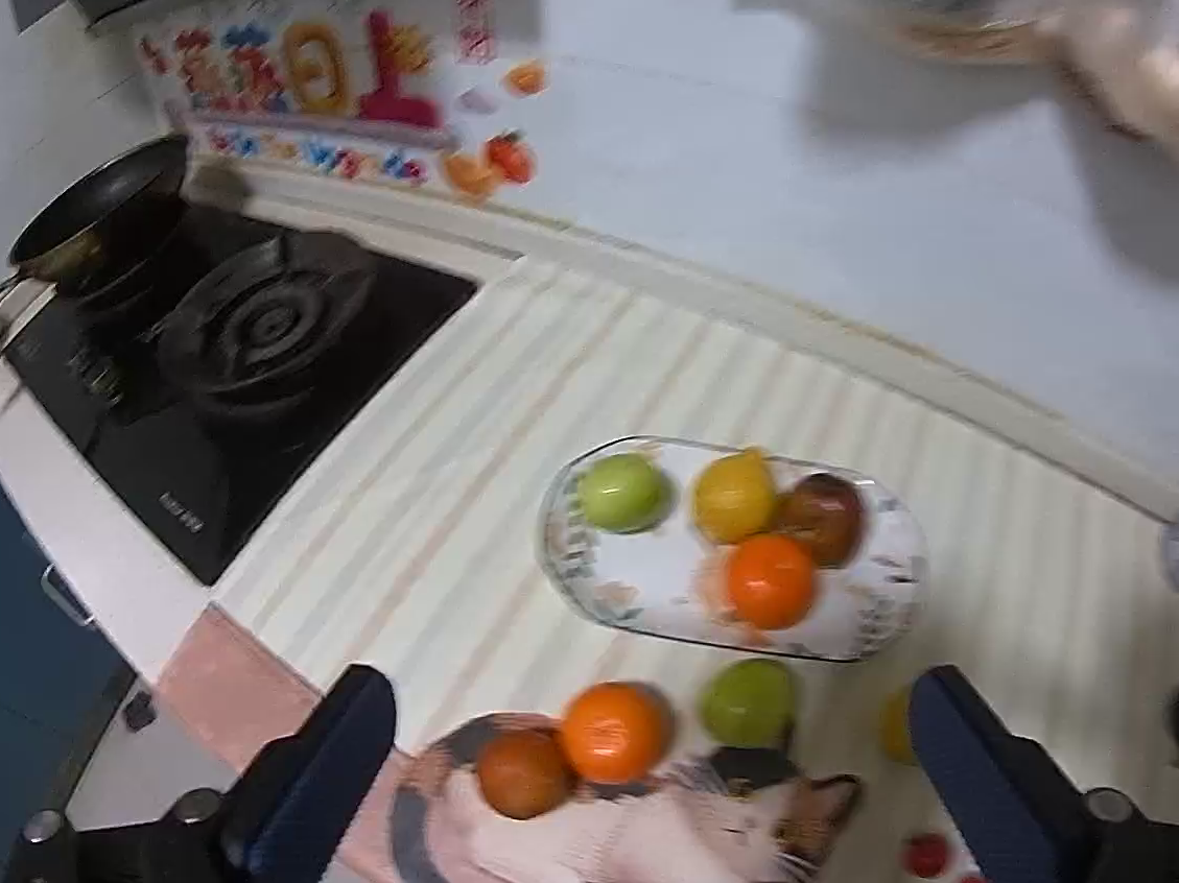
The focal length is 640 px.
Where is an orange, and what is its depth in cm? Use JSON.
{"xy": [769, 573], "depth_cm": 40.0}
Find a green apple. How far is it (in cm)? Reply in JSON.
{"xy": [623, 493], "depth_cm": 43.0}
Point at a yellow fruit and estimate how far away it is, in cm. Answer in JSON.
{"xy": [734, 497], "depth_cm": 42.5}
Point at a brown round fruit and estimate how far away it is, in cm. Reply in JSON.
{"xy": [525, 776], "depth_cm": 33.0}
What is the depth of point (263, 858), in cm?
6.2
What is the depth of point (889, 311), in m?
0.525
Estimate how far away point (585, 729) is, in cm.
35.1
